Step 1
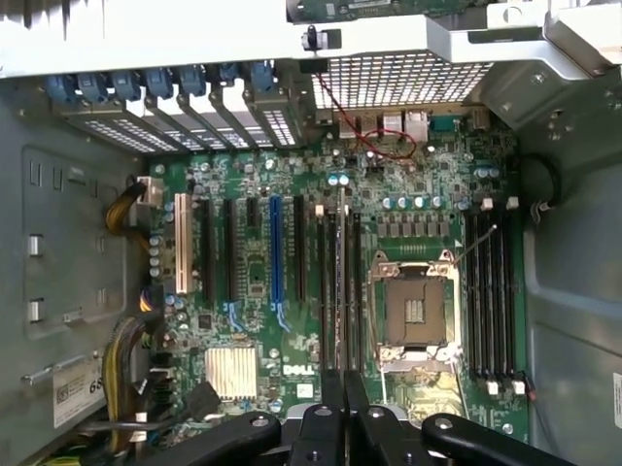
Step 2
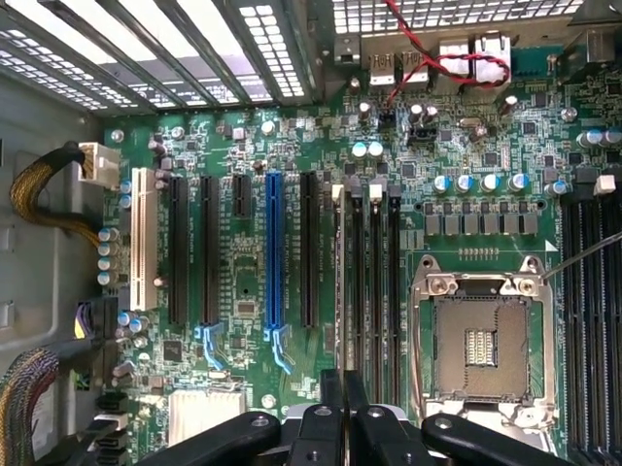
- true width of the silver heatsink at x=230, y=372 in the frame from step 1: 1.8 inches.
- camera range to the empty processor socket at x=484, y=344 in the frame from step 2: 8.4 inches.
